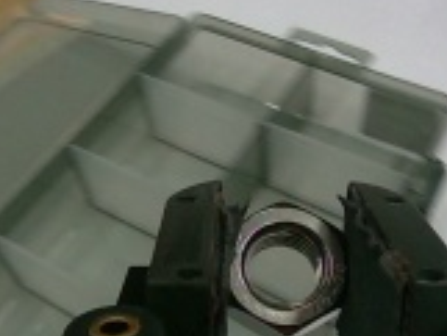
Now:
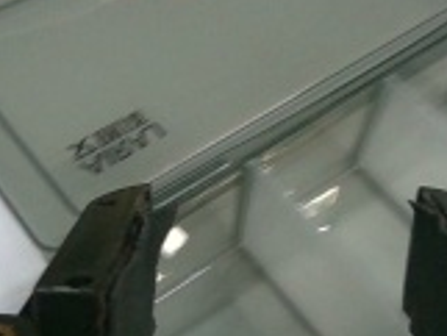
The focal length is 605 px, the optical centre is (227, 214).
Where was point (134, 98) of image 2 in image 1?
out of view
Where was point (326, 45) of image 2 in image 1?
[57, 130]
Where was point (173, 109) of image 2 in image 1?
out of view
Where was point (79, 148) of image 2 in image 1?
out of view
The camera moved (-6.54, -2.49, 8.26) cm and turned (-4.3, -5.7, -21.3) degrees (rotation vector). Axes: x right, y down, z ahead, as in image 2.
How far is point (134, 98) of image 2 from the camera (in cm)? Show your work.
In image 1: out of view, so can't triangulate
Depth by eye ≈ 19.7 cm
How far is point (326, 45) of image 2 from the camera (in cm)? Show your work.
In image 1: (57, 130)
Lens distortion: small
Corrected for the turn = (57, 130) rotated by (4.3, 5.7, 21.3) degrees = (167, 41)
Shift in x = 167 - 326 = -159 px
Pixels from centre = 167 - 227 = -60 px
Depth = (focal length * move right - pixels from centre * move ahead) / shift = (605 * (-6.54) - (-60) * 8.26) / (-159) = (-3956.7 - (-495.6)) / (-159) = -3461.1 / (-159) = 21.8 cm
